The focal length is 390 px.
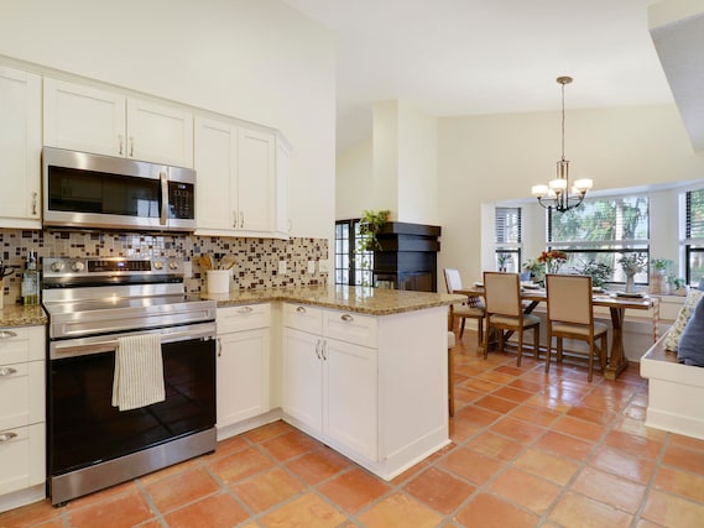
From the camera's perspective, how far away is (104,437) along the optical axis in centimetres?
205

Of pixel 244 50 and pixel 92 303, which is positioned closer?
pixel 92 303

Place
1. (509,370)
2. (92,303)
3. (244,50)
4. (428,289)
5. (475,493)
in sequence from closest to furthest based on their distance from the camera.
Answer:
(475,493), (92,303), (244,50), (509,370), (428,289)

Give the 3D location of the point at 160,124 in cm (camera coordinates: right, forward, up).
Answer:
(-123, 258, 90)

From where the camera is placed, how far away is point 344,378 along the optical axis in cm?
223

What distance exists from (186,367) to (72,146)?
140 centimetres

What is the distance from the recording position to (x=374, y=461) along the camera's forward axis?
209cm

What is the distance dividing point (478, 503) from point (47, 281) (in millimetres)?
2650

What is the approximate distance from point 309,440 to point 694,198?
512 cm

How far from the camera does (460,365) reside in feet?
13.6

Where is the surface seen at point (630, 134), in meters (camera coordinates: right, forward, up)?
(3.35, 4.59, 1.56)

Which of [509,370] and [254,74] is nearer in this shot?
[254,74]

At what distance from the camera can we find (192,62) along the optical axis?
294cm

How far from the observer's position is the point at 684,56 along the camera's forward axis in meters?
2.18

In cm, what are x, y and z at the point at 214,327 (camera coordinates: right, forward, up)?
(-83, 243, -38)

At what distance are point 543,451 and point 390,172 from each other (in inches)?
169

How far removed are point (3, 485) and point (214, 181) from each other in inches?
76.8

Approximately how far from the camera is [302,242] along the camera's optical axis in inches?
142

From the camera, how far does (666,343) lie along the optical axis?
9.59ft

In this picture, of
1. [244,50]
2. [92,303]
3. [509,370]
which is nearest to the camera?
[92,303]

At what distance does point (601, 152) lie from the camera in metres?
4.81

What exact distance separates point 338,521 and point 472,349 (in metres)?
3.43

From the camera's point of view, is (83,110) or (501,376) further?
(501,376)
